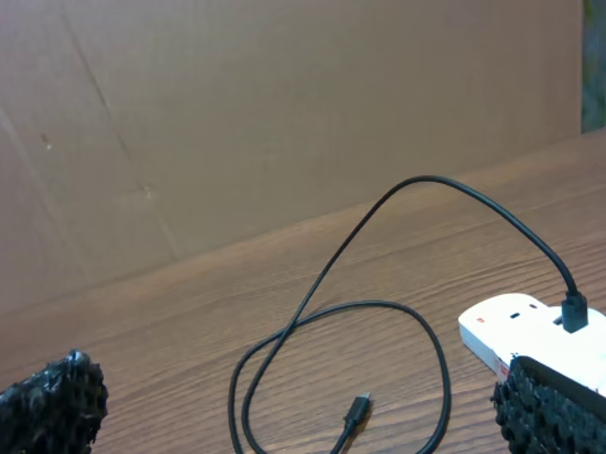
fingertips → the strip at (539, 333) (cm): 22
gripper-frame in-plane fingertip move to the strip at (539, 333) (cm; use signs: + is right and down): (14, 10)
